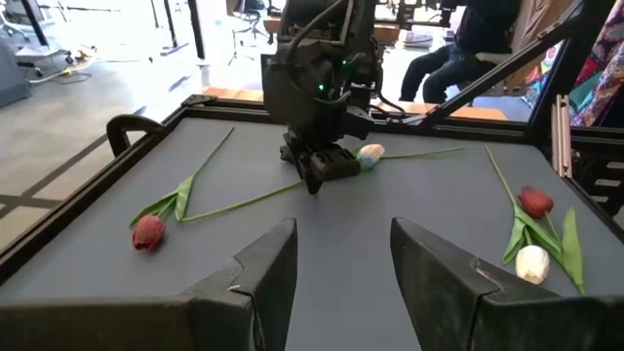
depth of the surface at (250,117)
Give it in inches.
26.7 in
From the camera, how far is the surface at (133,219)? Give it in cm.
41.8 cm
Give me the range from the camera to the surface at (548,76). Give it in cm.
57.7 cm
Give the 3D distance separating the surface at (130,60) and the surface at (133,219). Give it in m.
4.281 m
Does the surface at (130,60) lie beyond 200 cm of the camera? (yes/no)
yes
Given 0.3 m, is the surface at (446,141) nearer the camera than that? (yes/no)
no
